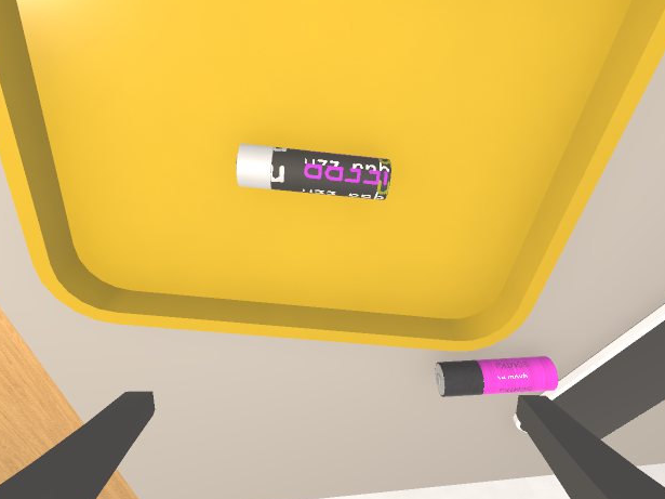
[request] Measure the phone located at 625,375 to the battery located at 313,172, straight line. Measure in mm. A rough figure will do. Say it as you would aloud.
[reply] two hundred forty-eight millimetres
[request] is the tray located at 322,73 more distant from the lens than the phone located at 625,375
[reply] no
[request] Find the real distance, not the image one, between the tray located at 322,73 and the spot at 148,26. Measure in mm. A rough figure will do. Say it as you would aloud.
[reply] sixty-nine millimetres
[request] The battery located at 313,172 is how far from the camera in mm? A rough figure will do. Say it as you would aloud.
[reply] one hundred fifty-four millimetres
